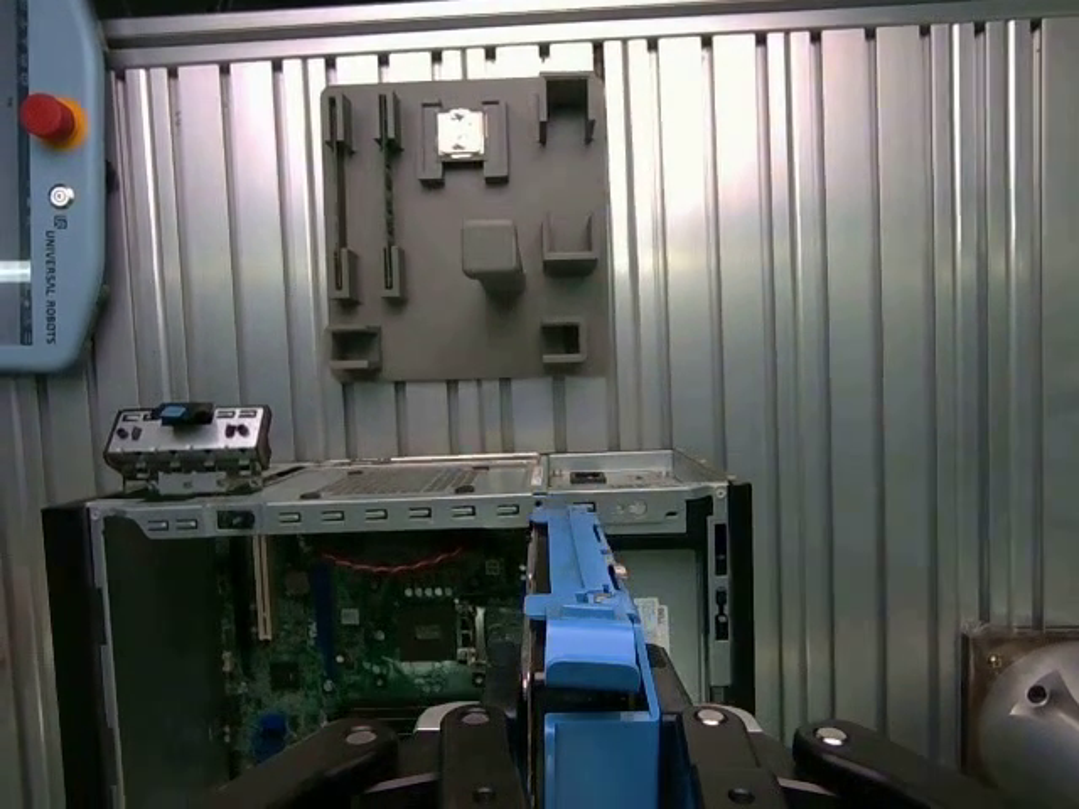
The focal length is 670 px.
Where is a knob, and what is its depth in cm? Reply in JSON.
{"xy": [46, 117], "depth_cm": 44.5}
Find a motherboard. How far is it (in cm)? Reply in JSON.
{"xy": [373, 624], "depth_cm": 49.2}
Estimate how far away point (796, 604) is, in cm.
50.7
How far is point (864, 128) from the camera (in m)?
0.488
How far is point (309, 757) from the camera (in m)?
0.098
